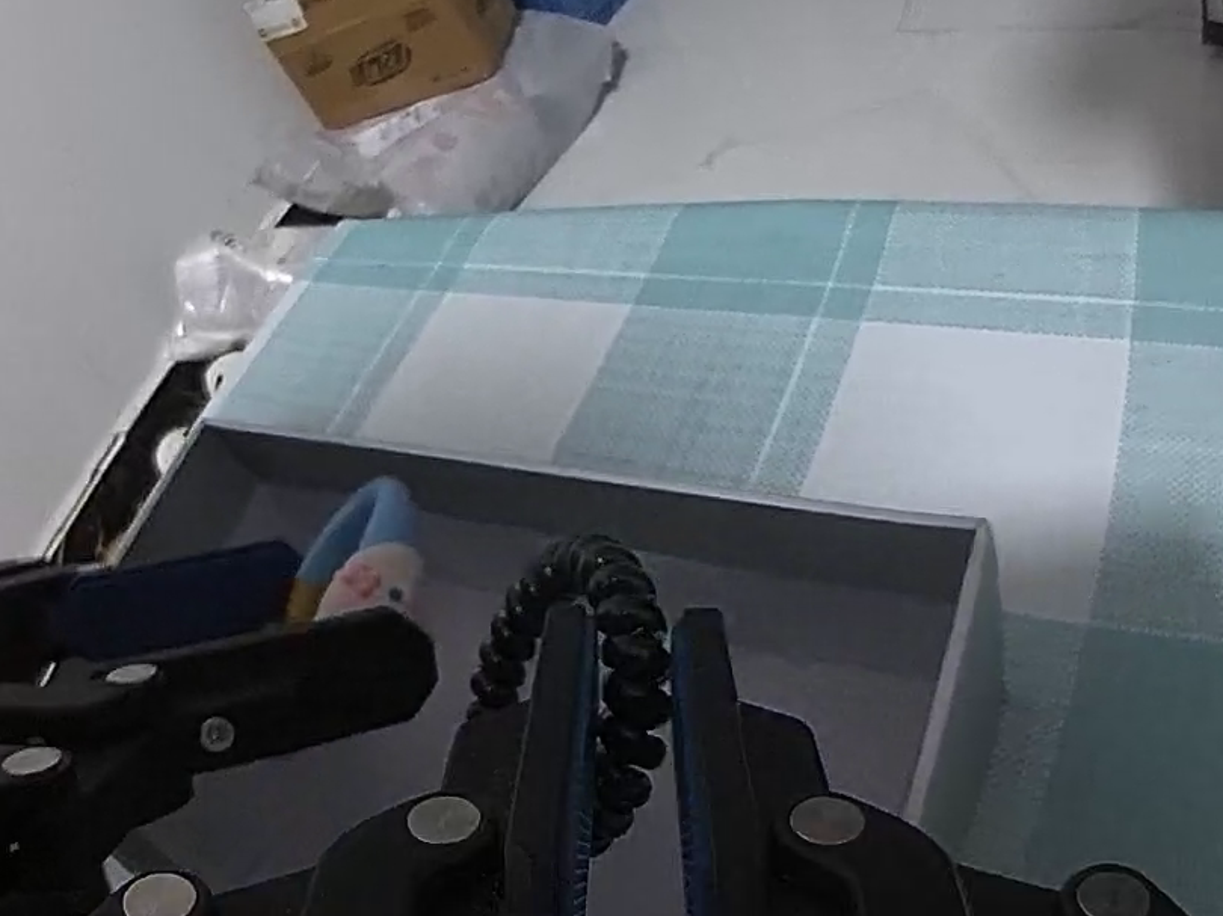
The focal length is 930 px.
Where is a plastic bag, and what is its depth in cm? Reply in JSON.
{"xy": [473, 147], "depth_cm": 104.4}
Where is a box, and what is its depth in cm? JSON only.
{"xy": [388, 11], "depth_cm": 101.6}
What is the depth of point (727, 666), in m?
0.103
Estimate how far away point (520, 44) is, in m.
1.140
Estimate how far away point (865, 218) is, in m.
0.262
